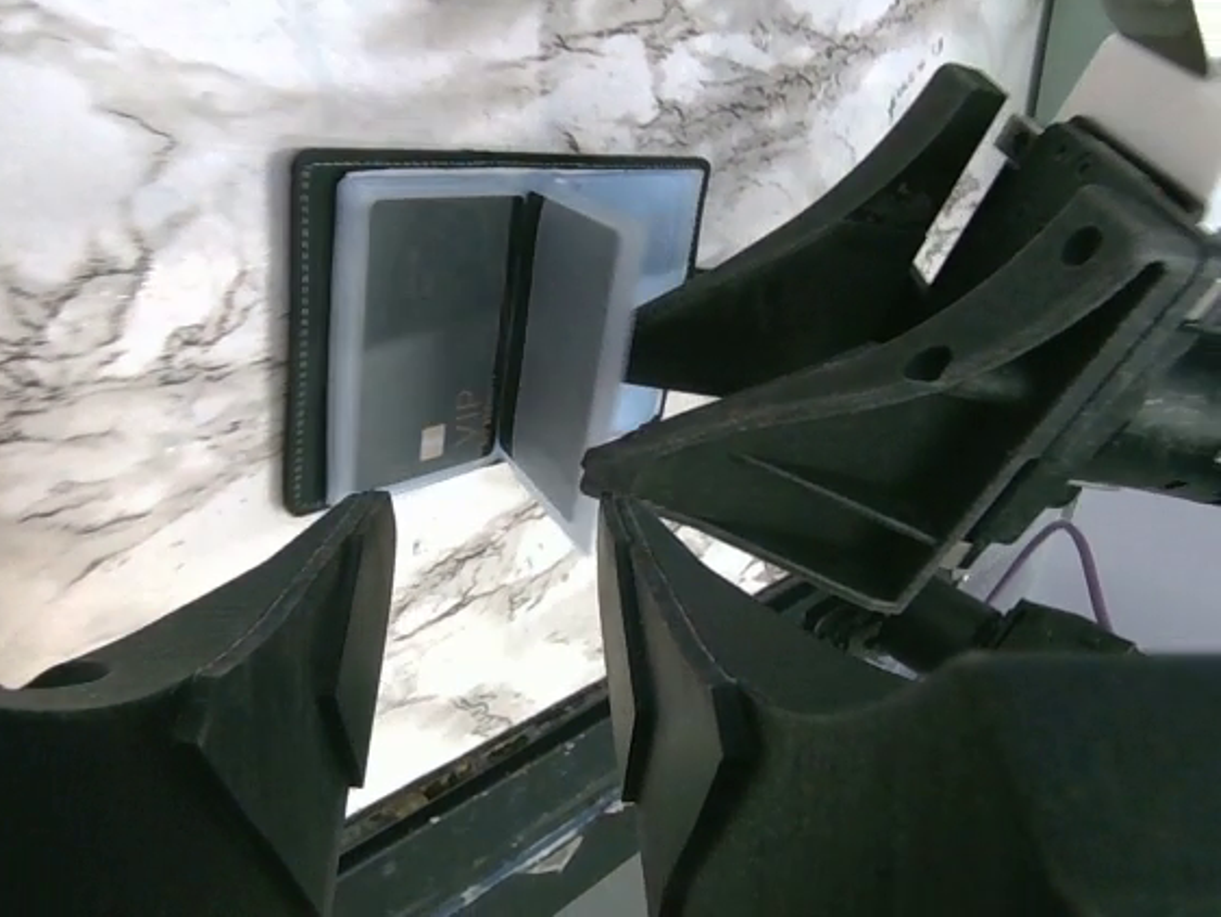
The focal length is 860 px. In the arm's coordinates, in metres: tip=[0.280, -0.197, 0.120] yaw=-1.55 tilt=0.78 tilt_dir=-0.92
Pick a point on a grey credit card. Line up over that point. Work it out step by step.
Grey credit card: pixel (435, 253)
Where the gripper would land: (251, 341)
Gap right in the picture: about 0.048 m
Gap up in the picture: about 0.018 m
Picture right, in the arm's axes = (cos(yaw), sin(yaw)) = (cos(-1.55), sin(-1.55)) = (0.021, -1.000)
Picture up, in the arm's axes = (-sin(yaw), cos(yaw)) = (1.000, 0.021)
Move = gap right * picture right + gap up * picture up = 0.048 * (0.021, -1.000) + 0.018 * (1.000, 0.021) = (0.019, -0.048) m
New position = tip + move = (0.280, -0.197) + (0.019, -0.048) = (0.299, -0.245) m
Distance to move = sqrt(0.019^2 + (-0.048)^2) = 0.052 m
Lined up before the move (within 0.02 m)? 0.052 >= 0.02, so no
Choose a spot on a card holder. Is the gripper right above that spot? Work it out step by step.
Card holder: pixel (320, 285)
Where the gripper would land: (251, 341)
Gap right in the picture: about 0.016 m
Gap up in the picture: about 0.014 m
Picture right, in the arm's axes = (cos(yaw), sin(yaw)) = (cos(-1.55), sin(-1.55)) = (0.021, -1.000)
Picture up, in the arm's axes = (-sin(yaw), cos(yaw)) = (1.000, 0.021)
Move = gap right * picture right + gap up * picture up = 0.016 * (0.021, -1.000) + 0.014 * (1.000, 0.021) = (0.014, -0.016) m
New position = tip + move = (0.280, -0.197) + (0.014, -0.016) = (0.294, -0.213) m
Distance to move = sqrt(0.014^2 + (-0.016)^2) = 0.021 m
Lined up (within 0.02 m)? 0.021 >= 0.02, so no
